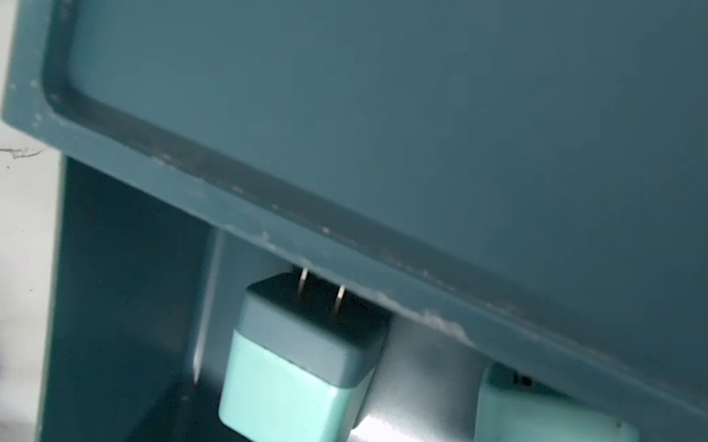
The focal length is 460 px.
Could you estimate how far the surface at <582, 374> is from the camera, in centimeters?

6 centimeters.

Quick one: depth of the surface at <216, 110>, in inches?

Roughly 3 inches.

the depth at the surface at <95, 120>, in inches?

About 4 inches from the camera.

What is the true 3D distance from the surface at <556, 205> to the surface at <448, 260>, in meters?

Straight line: 0.02 meters.

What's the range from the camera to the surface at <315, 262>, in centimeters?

About 7 centimeters from the camera.

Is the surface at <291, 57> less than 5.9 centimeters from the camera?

No

